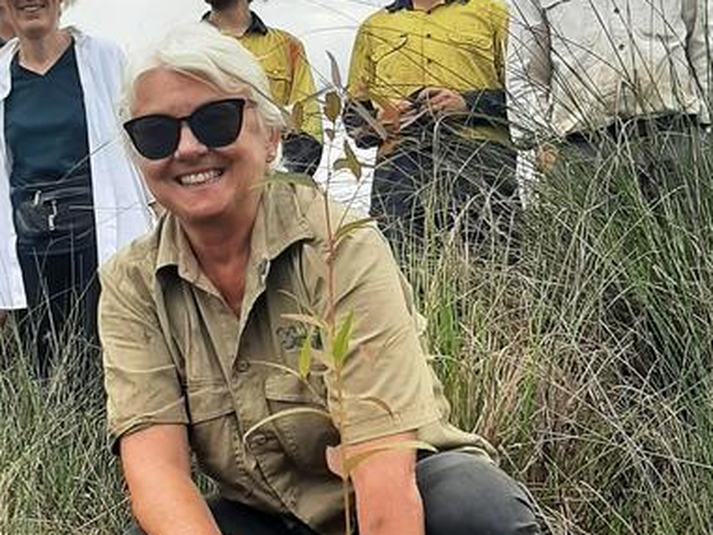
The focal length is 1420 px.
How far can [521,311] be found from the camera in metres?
3.85

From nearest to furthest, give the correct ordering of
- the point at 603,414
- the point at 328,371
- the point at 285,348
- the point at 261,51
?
1. the point at 328,371
2. the point at 285,348
3. the point at 603,414
4. the point at 261,51

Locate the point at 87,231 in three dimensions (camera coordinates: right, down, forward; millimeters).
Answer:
(-885, -121, 4615)

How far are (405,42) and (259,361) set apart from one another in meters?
2.33

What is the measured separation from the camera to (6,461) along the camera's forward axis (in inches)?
151

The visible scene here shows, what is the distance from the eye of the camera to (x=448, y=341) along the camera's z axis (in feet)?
11.6

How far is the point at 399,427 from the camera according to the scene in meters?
2.63

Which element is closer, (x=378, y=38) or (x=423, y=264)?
(x=423, y=264)

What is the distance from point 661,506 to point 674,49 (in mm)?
1647

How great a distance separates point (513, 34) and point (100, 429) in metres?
1.75

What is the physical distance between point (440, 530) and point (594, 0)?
7.92 ft

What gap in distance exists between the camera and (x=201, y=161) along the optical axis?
2.77 metres

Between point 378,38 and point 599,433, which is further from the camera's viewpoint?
point 378,38

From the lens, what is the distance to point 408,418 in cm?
264

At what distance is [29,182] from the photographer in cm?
466

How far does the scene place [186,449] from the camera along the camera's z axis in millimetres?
2916

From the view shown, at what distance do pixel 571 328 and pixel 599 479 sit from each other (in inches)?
15.4

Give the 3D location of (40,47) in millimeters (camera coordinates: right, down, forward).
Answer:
(-1071, -746, 4761)

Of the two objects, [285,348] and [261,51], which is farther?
[261,51]

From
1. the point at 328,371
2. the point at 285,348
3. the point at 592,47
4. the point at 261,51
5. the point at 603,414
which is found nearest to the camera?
the point at 328,371

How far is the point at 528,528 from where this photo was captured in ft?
9.16

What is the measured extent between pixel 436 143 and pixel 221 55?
4.76 feet

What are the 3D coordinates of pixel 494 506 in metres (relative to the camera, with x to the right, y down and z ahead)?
(0.27, 0.46, 2.76)
